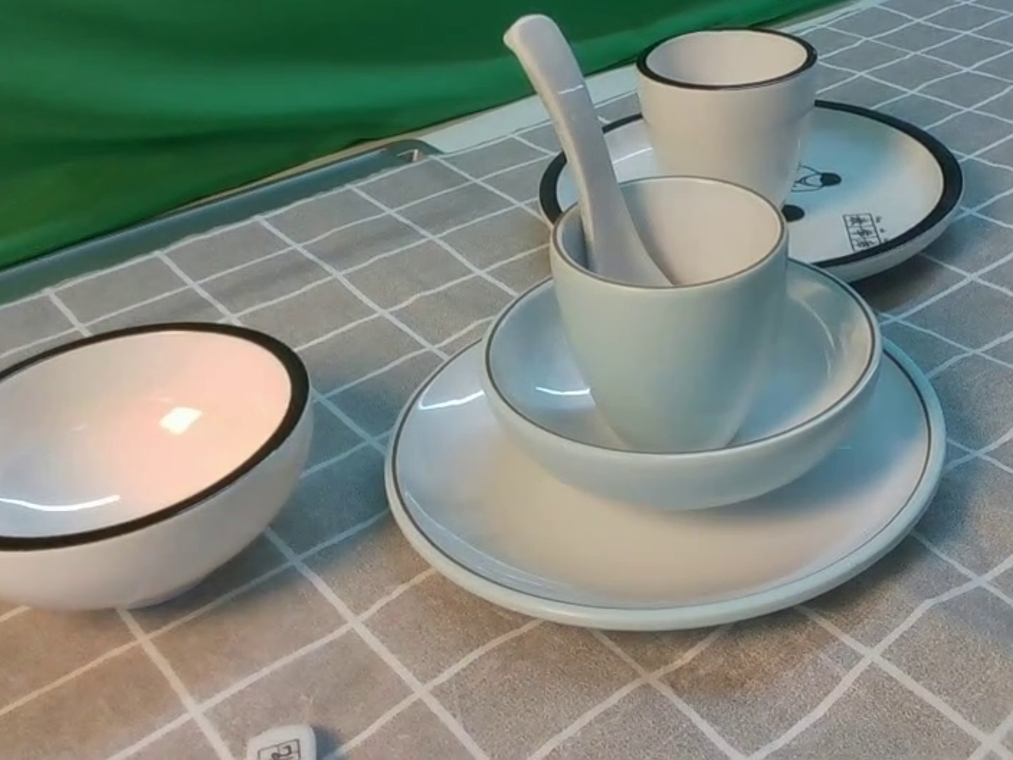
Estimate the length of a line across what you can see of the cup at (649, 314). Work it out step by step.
Real size: about 6.7 cm
Endpoints: (561, 314), (780, 314)
Size in the image = 780 - 561 = 219 px
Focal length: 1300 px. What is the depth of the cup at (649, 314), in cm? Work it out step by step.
Depth = focal length * real size / size in the image = 1300 * 6.7 / 219 = 39.8 cm
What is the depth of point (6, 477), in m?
0.390
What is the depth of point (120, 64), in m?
0.599
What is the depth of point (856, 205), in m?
0.597
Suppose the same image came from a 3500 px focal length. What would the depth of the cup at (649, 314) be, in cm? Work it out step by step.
Depth = focal length * real size / size in the image = 3500 * 6.7 / 219 = 107.1 cm
